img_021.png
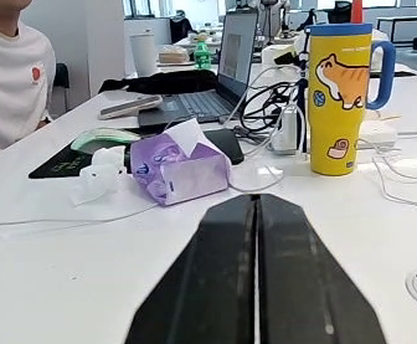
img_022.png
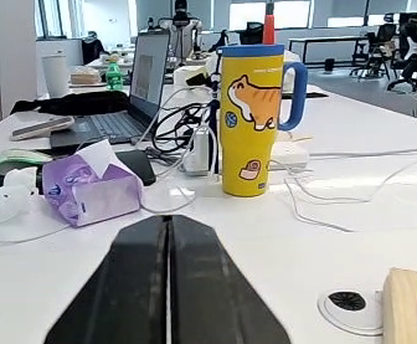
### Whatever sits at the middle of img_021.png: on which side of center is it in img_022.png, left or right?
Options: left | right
left

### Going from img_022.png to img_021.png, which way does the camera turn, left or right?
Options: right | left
left

